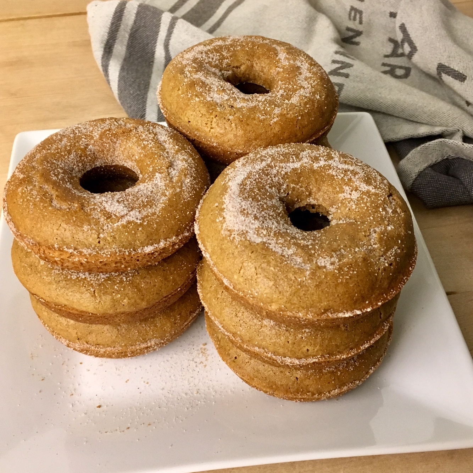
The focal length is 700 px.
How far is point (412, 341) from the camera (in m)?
0.313
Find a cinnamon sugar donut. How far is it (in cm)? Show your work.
Position in the image: (301, 253)
Endpoints: (199, 212), (415, 257)
Apparent size = sqrt((415 - 199)**2 + (257 - 212)**2) = 221 px
True size ~ 8.4 cm
Depth = focal length * true size / apparent size = 700 * 8.4 / 221 = 26.6 cm
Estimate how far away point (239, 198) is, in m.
0.271
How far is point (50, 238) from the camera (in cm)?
27.2
